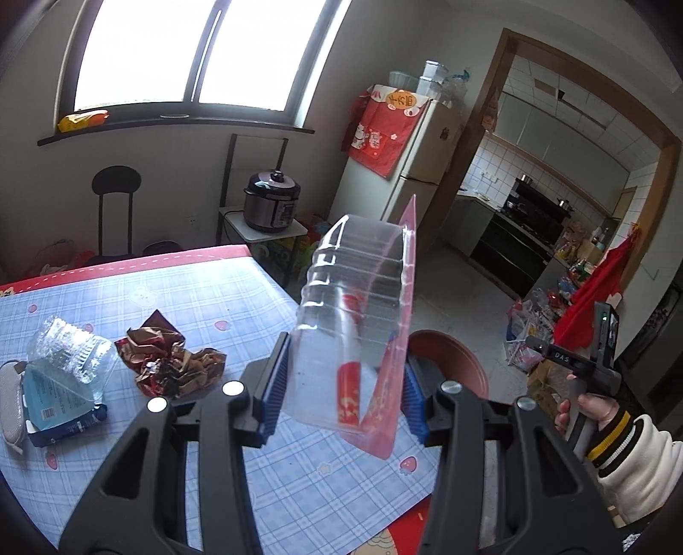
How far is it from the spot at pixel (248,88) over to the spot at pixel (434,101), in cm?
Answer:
106.9 centimetres
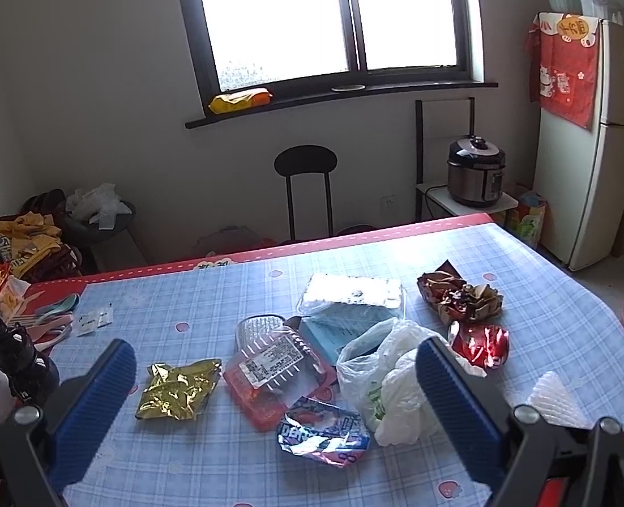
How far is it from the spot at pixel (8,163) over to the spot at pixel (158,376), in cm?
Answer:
122.8 centimetres
